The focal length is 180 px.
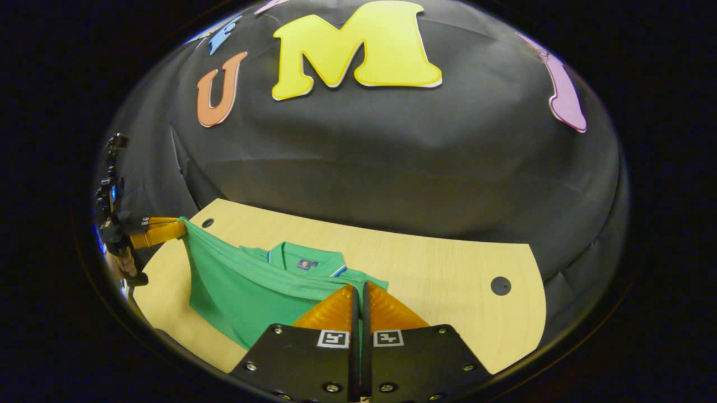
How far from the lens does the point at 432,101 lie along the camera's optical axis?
0.764 feet

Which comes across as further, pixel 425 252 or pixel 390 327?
pixel 425 252

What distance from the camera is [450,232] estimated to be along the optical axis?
388 millimetres

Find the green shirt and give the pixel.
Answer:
(241, 291)

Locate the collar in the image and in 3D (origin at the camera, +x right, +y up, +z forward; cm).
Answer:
(305, 258), at (-11.4, -12.6, 35.3)

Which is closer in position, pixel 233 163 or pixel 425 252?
pixel 425 252

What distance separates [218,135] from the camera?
394 millimetres

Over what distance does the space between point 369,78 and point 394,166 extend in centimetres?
19.9

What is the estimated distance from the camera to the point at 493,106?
19.1 cm

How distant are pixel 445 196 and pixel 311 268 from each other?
0.314 metres

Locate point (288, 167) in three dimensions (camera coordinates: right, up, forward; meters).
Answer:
(-0.173, 0.109, 0.407)

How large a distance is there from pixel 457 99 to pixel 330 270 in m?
0.420

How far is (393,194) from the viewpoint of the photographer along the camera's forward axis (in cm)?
37.1

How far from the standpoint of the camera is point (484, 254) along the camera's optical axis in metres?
0.326

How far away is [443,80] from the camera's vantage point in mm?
201

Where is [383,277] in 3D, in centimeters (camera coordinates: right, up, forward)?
(4.5, -15.1, 31.2)

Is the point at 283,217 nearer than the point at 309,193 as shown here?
No

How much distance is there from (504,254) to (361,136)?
0.444 metres

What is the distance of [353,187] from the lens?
391mm
